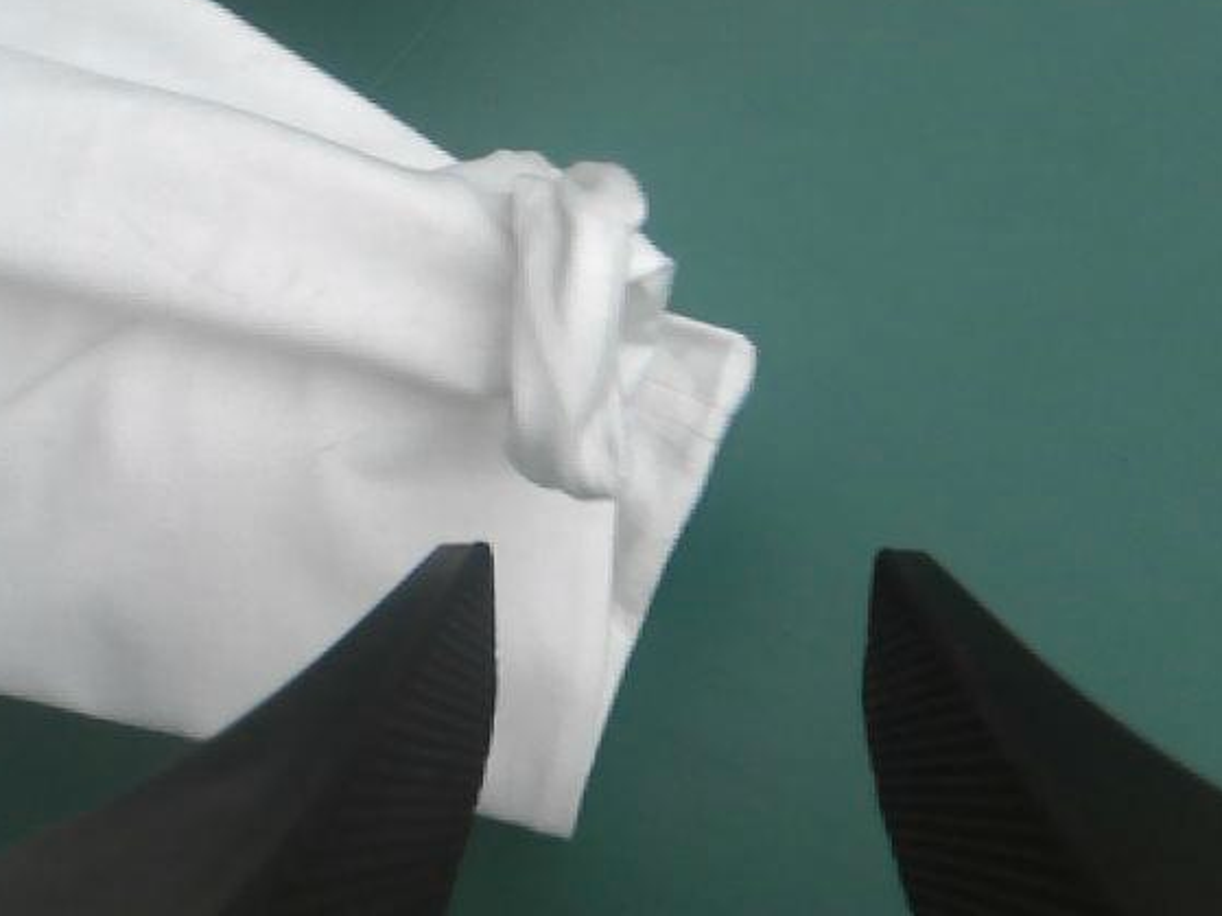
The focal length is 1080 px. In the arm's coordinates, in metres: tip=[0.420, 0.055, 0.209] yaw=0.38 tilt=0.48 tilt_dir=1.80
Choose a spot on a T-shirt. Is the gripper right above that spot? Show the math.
T-shirt: pixel (567, 326)
Where the gripper would land: (631, 541)
Error right in the image ≈ -0.015 m
Error up in the image ≈ 0.038 m
Image right, in the arm's axes = (cos(yaw), sin(yaw)) = (cos(0.38), sin(0.38)) = (0.929, 0.371)
Image up, in the arm's axes = (-sin(yaw), cos(yaw)) = (-0.371, 0.929)
Move = error right × image right + error up × image up = -0.015 × (0.929, 0.371) + 0.038 × (-0.371, 0.929) = (-0.028, 0.030) m
Goal = tip + move = (0.420, 0.055) + (-0.028, 0.030) = (0.392, 0.085) m
Length of the move = √((-0.028)² + 0.030²) = 0.041 m
Lined up (within 0.02 m)? 0.041 ≥ 0.02, so no
